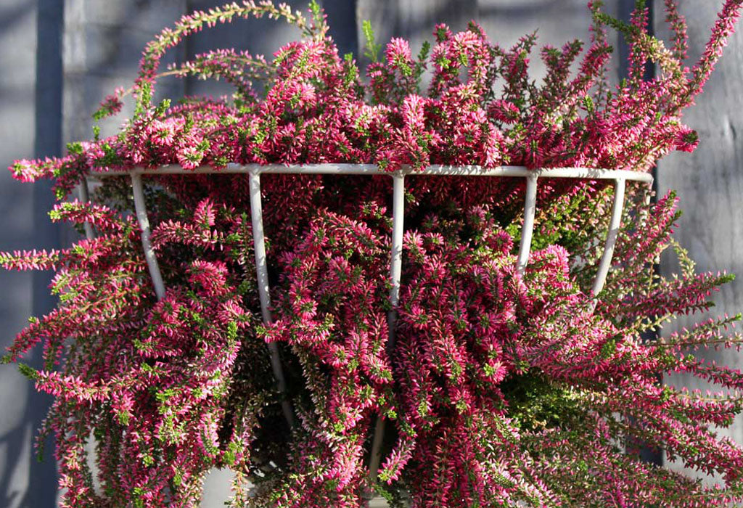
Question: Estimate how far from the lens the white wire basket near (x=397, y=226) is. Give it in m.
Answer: about 0.609 metres

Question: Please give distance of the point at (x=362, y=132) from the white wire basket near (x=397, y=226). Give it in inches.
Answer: about 2.4 inches

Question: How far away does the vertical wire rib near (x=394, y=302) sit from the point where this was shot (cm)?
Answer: about 62.0 centimetres

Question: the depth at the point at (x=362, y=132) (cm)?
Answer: about 60.6 centimetres

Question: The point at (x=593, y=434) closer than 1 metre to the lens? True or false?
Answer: true

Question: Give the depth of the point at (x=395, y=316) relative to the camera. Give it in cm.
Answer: about 63.0 centimetres

